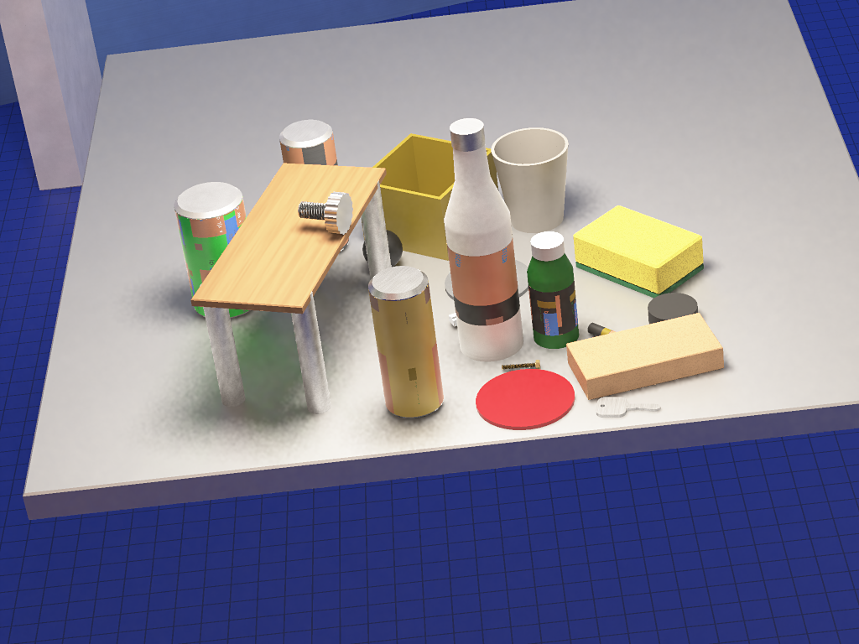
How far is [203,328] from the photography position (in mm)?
2190

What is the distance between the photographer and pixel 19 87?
4266mm

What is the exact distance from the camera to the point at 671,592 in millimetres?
3192

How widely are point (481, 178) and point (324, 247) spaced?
0.16 metres

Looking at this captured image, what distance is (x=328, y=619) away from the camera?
3226 mm

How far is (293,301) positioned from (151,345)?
0.25m

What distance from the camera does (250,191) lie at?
2.41 metres

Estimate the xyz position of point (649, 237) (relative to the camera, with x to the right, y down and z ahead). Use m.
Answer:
(0.211, -0.081, 2.166)

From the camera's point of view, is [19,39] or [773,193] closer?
[773,193]

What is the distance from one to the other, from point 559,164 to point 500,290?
0.752 ft

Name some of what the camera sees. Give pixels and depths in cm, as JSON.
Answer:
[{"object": "coaster", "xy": [525, 399], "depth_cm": 202.3}]

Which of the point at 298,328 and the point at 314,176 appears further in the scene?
the point at 314,176

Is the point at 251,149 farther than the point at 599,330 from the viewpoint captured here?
Yes

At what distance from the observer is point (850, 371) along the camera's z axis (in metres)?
2.01

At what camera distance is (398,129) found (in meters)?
2.49

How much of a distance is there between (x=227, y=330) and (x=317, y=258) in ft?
0.34

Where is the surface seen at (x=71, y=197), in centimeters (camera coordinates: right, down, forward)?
(-69.1, -24.0, 435.8)

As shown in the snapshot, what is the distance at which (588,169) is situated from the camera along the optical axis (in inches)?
93.12
